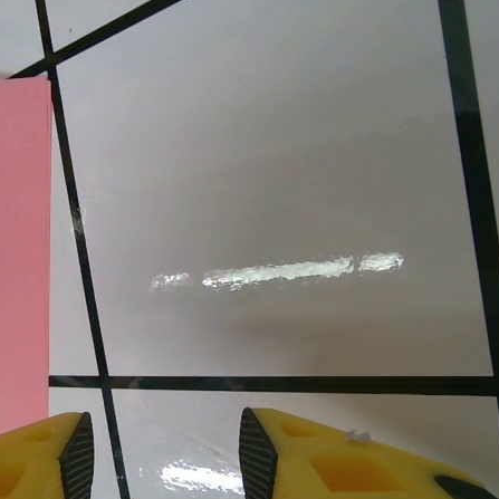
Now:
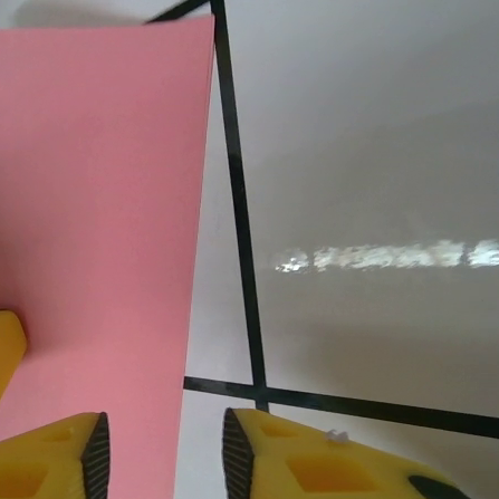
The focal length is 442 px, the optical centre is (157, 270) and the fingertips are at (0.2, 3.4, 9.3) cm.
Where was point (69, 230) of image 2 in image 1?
out of view
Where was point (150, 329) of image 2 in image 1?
[19, 339]
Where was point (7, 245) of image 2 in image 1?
out of view
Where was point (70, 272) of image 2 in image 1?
out of view
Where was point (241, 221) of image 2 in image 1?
[79, 239]
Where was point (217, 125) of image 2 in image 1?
[57, 163]
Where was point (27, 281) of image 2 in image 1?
out of view
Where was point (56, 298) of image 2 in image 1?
out of view
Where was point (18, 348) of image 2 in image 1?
out of view
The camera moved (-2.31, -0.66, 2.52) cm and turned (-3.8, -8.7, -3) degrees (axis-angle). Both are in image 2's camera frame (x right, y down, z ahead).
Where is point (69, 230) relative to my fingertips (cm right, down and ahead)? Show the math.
Same point in image 1: out of view, so can't triangulate
Depth ≈ 14.3 cm
Right of the camera = (x − centre x) × depth ÷ focal length = (69 − 157) × 14.3 ÷ 442 = -2.8 cm
Down from the camera = (y − centre y) × depth ÷ focal length = (230 − 270) × 14.3 ÷ 442 = -1.3 cm
Offset = (right, down, depth) − fingertips = (-2.8, -1.3, 14.3) − (0.2, 3.4, 9.3) = (-3.0, -4.7, 5.0) cm
Between the fingers? no
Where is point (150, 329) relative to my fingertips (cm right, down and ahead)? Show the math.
Same point in image 1: (19, 339)
Lens distortion: small
Corrected for the turn = (19, 339) rotated by (3.8, 8.7, 3) degrees = (88, 302)
Parallax in x = 88 − 150 = -62 px
Pixels from centre = 88 − 157 = -69 px
Depth = (focal length × move right − pixels from centre × move ahead) ÷ parallax = (442 × (-2.31) − (-69) × 2.52) ÷ (-62) = (-1021.02 − (-173.88)) ÷ (-62) = -847.14 ÷ (-62) = 13.7 cm
Right of the camera = (x − centre x) × depth ÷ focal length = (150 − 157) × 13.7 ÷ 442 = -0.2 cm
Down from the camera = (y − centre y) × depth ÷ focal length = (329 − 270) × 13.7 ÷ 442 = 1.8 cm
Offset = (right, down, depth) − fingertips = (-0.2, 1.8, 13.7) − (0.2, 3.4, 9.3) = (-0.4, -1.6, 4.4) cm
Between the fingers? no
